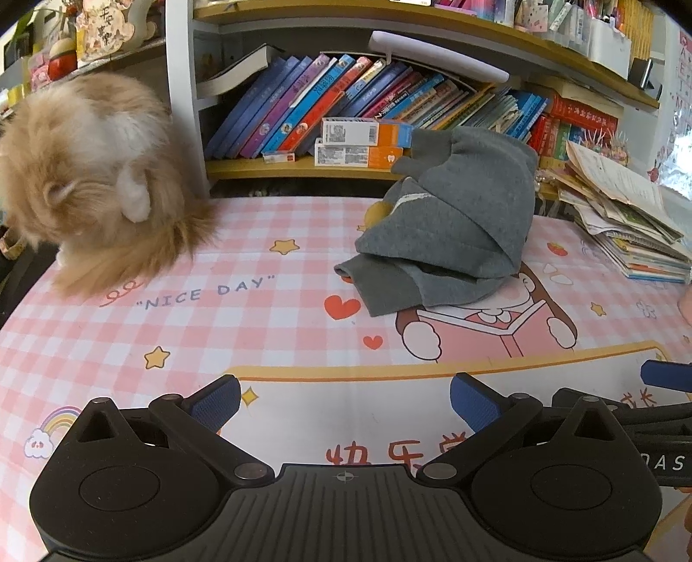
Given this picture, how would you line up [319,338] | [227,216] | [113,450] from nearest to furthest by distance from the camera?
[113,450], [319,338], [227,216]

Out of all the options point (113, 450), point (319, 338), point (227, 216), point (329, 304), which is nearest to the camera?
point (113, 450)

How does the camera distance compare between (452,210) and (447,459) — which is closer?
(447,459)

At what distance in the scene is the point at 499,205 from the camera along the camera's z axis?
0.29 meters

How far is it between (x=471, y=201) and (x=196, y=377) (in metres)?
0.29

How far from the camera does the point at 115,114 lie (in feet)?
0.85

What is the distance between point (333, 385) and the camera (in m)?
0.24

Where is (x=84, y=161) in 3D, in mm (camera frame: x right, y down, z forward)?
(-285, -147, 241)

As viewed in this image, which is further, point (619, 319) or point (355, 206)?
point (355, 206)

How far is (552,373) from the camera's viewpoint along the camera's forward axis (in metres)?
0.24

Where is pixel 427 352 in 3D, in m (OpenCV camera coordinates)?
(0.069, 0.047, 0.264)

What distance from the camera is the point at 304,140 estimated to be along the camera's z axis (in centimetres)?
51.1

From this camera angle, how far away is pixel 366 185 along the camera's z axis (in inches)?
20.56

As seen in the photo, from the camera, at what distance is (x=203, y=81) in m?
0.41

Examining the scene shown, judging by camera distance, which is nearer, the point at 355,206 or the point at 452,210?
the point at 452,210

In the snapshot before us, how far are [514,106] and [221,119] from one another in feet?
1.78

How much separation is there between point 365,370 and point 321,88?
1.507 ft

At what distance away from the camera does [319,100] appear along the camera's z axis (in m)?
0.47

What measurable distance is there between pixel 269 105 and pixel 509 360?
51.9cm

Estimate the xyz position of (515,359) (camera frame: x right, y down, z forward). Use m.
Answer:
(0.150, 0.056, 0.256)

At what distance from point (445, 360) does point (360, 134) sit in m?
0.37

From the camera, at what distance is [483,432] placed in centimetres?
7.3

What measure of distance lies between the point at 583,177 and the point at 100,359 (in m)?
0.72
